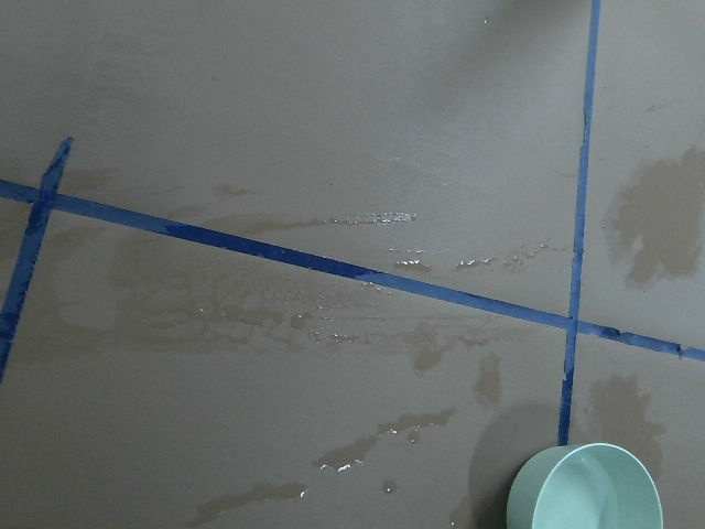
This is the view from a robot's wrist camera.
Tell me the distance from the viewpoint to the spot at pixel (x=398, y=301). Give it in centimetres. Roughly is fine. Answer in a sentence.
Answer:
From where the picture was taken, the spot at pixel (x=398, y=301) is about 37 centimetres away.
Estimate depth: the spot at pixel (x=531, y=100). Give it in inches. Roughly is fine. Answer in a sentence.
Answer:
The depth of the spot at pixel (x=531, y=100) is 17 inches.
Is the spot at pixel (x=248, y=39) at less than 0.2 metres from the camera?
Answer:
No
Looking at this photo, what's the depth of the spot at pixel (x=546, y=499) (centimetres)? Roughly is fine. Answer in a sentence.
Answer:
The distance between the lens and the spot at pixel (x=546, y=499) is 39 centimetres.
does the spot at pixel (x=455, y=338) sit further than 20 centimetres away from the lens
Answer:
Yes
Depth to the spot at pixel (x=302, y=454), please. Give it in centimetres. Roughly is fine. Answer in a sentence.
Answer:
The spot at pixel (x=302, y=454) appears at a camera distance of 34 centimetres.
